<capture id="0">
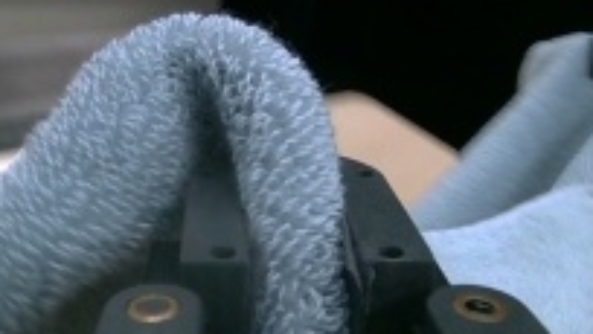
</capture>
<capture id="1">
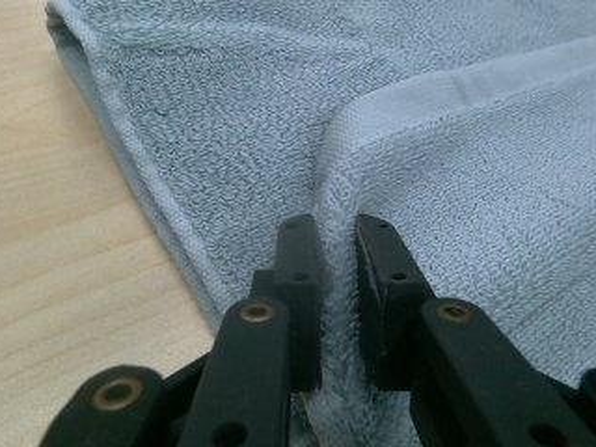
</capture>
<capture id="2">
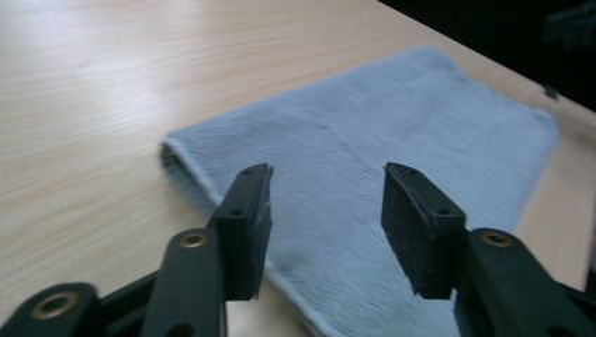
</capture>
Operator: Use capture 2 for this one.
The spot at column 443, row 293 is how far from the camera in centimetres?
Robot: 7.5 cm.
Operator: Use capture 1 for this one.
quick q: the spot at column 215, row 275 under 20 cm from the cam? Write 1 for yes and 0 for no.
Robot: 1
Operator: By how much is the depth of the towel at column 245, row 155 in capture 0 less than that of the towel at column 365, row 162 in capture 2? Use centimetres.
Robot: 15.2 cm.
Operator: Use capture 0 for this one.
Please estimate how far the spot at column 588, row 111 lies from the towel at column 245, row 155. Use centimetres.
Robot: 30.4 cm.
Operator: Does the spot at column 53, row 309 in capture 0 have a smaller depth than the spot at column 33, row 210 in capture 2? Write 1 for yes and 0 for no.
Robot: 1
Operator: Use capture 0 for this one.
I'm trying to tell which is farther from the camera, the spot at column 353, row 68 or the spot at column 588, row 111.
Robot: The spot at column 353, row 68.
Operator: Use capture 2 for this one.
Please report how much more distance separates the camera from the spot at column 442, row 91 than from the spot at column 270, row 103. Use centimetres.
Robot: 11.3 cm.
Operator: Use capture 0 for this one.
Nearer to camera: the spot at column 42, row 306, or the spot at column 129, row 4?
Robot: The spot at column 42, row 306.
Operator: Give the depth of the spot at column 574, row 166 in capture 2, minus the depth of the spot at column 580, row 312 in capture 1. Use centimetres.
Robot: 21.6 cm.
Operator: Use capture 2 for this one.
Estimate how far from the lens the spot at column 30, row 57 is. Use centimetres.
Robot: 24.0 cm.
